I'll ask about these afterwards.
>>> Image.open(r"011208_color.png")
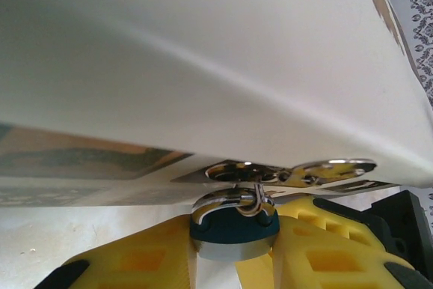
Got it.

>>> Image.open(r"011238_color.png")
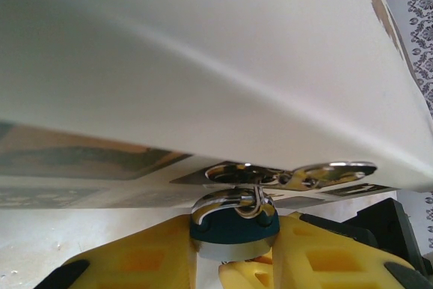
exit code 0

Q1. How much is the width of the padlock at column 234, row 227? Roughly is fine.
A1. 25 millimeters.

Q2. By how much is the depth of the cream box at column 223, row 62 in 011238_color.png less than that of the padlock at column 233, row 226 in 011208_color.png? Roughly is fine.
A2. 41 millimeters.

